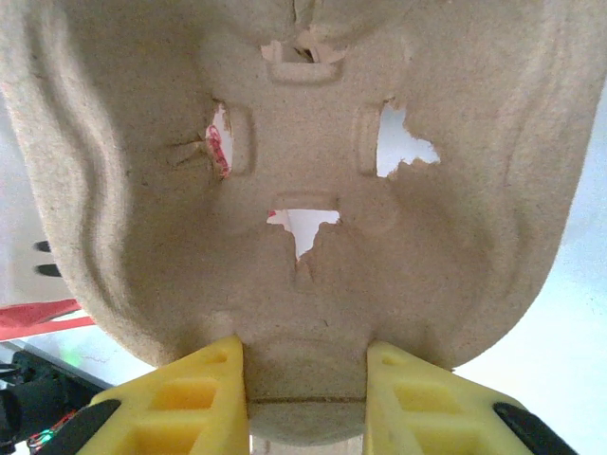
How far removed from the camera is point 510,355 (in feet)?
0.945

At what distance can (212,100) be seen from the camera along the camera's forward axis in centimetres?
9.8

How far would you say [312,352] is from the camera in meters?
0.085

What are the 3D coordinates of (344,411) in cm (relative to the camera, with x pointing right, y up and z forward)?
(1.0, -4.4, 8.8)

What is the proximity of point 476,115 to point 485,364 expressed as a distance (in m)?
0.278

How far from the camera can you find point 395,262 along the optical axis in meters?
0.098

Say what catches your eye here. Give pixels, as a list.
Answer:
- brown cardboard cup carrier (303, 142)

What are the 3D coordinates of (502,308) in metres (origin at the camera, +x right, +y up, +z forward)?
(0.044, -0.018, 0.082)

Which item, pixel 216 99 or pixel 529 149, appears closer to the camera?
pixel 529 149

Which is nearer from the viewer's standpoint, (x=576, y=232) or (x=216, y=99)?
(x=216, y=99)

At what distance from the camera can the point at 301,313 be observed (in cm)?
8.9

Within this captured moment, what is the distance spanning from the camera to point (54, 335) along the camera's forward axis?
49.1 cm

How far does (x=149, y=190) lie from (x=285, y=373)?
5.1cm

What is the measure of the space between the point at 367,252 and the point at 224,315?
4.1 cm

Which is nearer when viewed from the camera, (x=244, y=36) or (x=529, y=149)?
(x=529, y=149)

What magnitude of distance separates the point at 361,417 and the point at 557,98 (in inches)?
2.95

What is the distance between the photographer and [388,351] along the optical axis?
0.085 metres

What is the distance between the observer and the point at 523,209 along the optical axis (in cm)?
7.4
